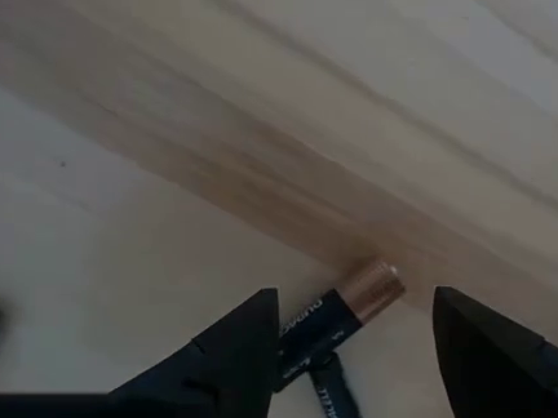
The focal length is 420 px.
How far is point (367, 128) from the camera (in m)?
0.123
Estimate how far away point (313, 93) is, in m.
0.121
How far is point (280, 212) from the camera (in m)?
0.124
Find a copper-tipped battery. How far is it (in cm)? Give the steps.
Location: (350, 305)
Endpoints: (314, 303), (343, 339)
Size in the image = √((343 - 314)² + (339 - 303)²) = 46 px
Actual size ≈ 1.3 cm
Distance = focal length × actual size / size in the image = 420 × 1.3 / 46 = 11.9 cm
